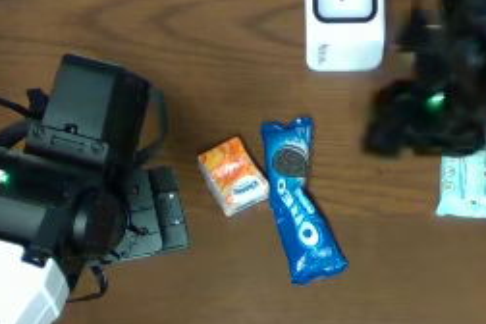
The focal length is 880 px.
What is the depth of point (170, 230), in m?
0.680
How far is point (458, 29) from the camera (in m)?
0.742
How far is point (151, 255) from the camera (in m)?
0.659
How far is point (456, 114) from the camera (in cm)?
77.2
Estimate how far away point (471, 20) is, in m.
0.713
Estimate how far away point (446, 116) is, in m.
0.782
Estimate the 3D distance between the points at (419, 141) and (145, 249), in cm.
29.1
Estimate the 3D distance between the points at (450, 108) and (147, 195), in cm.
28.6
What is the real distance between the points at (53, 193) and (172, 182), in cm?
21.9
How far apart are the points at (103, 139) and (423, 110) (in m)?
0.363
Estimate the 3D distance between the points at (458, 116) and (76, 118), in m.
0.369
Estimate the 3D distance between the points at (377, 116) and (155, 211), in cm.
29.4
